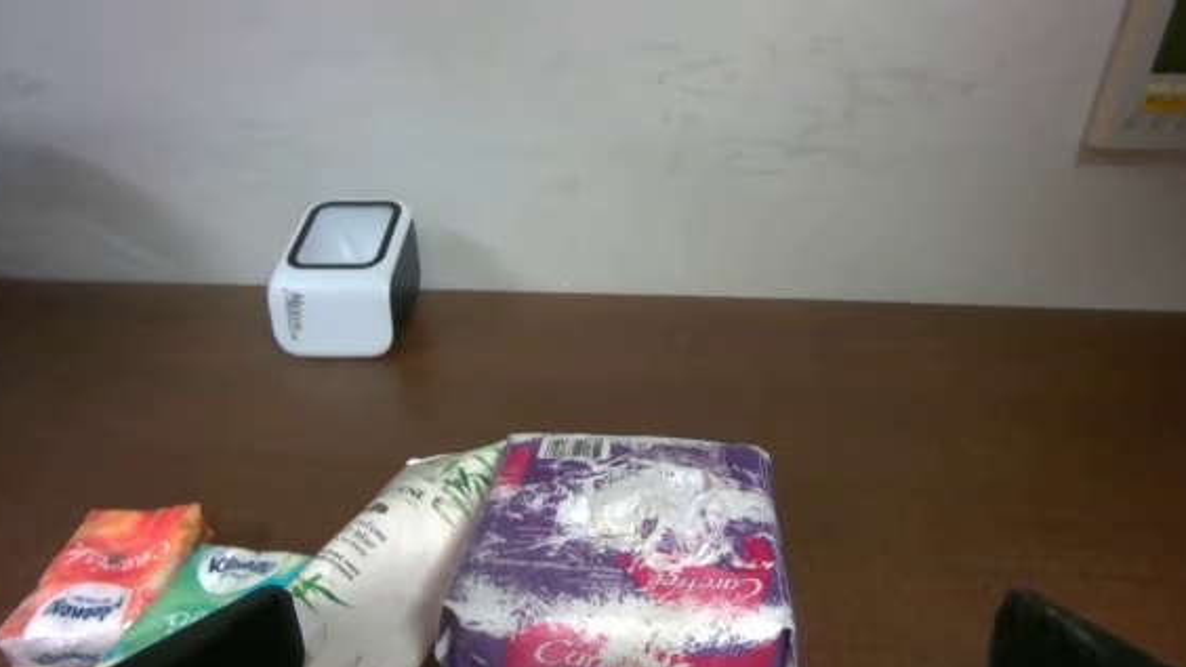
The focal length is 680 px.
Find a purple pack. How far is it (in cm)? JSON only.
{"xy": [615, 617], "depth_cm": 24.0}
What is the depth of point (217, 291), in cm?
63.1
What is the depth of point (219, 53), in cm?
54.7
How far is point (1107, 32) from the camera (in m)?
0.504
